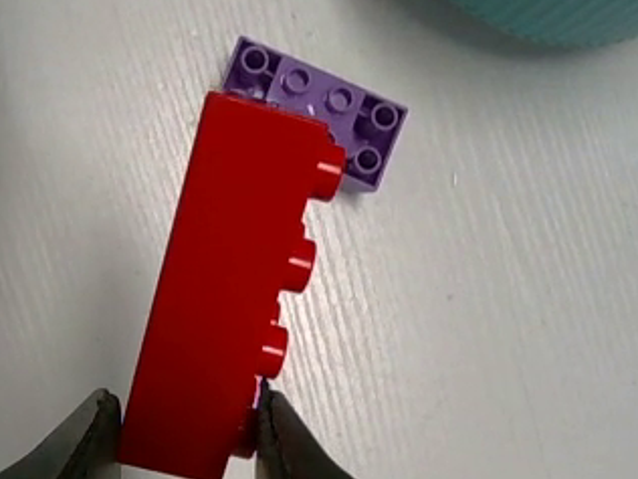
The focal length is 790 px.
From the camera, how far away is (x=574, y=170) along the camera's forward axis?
1.039 ft

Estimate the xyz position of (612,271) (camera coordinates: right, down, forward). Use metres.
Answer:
(0.111, 0.013, 0.316)

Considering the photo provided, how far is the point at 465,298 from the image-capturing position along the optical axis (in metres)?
0.302

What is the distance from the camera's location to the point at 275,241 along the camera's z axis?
0.412 feet

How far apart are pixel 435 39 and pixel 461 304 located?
99 millimetres

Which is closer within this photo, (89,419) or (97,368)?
(89,419)

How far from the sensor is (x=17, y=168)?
272 millimetres

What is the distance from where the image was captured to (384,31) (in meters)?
0.306

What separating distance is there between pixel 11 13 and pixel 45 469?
224mm

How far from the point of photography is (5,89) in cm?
27.4

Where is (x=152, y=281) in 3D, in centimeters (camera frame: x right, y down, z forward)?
(-5.9, 1.5, 27.8)

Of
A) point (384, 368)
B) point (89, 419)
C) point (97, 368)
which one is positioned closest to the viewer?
point (89, 419)

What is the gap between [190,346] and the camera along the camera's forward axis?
127 millimetres

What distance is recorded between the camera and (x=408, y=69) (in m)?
0.307

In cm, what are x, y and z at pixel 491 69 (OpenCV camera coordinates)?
(6.4, -6.3, 31.4)

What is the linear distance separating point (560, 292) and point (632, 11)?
10.1 centimetres

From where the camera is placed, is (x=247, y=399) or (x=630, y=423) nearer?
(x=247, y=399)

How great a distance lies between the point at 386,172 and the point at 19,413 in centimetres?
15.9

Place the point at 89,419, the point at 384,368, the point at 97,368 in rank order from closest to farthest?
the point at 89,419
the point at 97,368
the point at 384,368

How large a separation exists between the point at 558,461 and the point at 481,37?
16.2 centimetres

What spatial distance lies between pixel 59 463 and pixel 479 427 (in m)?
0.224

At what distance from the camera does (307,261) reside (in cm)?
12.8

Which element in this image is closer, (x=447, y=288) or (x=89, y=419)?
(x=89, y=419)
